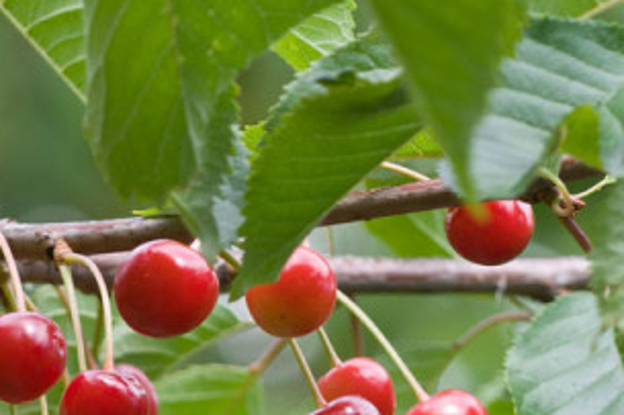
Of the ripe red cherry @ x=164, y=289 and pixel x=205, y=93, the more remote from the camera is the ripe red cherry @ x=164, y=289.
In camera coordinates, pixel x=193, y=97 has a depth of 316 mm.
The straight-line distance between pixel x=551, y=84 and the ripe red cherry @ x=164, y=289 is 79 mm.
